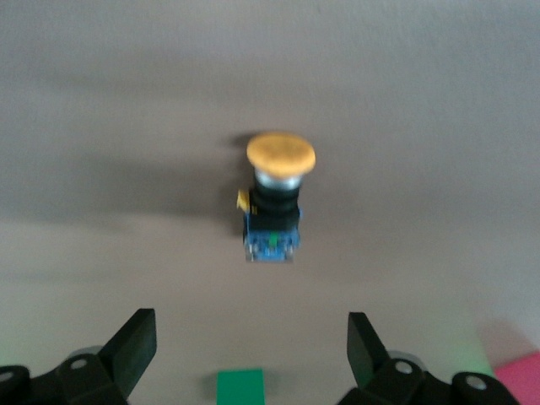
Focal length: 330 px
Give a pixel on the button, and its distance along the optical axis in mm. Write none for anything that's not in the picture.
(275, 197), 189 millimeters

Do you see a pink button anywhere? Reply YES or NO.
NO.

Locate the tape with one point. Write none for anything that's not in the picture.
none

